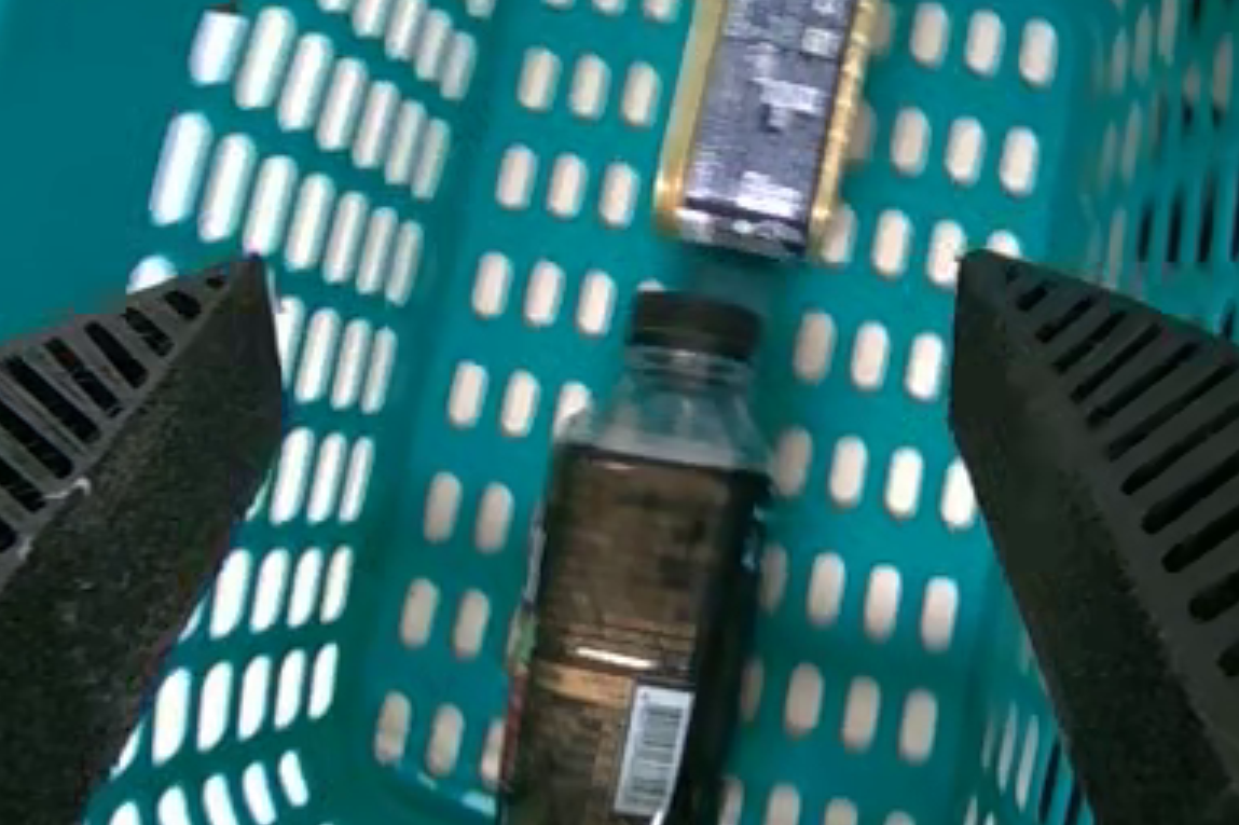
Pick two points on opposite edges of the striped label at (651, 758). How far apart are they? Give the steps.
Real size: about 3.3 cm
Opposite edges: (640, 817), (665, 690)
Size in the image = sqrt((665 - 640)^2 + (817 - 690)^2) = 129 px
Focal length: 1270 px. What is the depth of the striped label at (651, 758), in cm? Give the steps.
Depth = focal length * real size / size in the image = 1270 * 3.3 / 129 = 32.5 cm
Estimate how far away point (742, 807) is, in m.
0.394
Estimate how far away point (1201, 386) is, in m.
0.106
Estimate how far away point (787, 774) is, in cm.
39.4
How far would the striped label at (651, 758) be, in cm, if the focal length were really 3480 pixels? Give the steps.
Depth = focal length * real size / size in the image = 3480 * 3.3 / 129 = 89.0 cm
